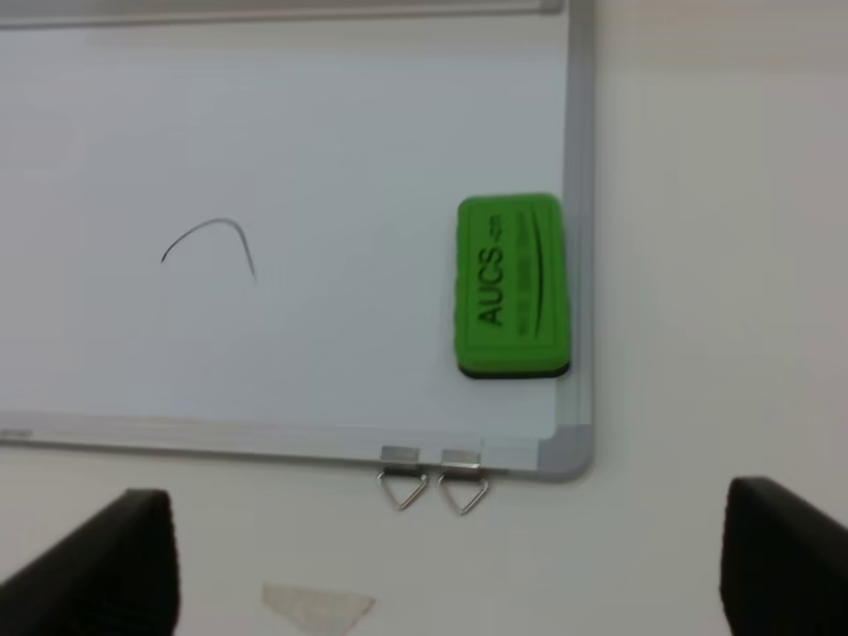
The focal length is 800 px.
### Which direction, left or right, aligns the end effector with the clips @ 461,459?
Right

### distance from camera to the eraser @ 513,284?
17.1 inches

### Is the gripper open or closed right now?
Open

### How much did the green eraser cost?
The photo can't tell me what the eraser cost.

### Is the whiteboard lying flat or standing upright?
Lying flat

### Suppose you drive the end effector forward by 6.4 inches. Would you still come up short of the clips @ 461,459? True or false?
True

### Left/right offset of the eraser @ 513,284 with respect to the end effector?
Right: 2.1 inches

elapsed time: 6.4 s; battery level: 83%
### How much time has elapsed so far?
The elapsed time is 6.4 s.

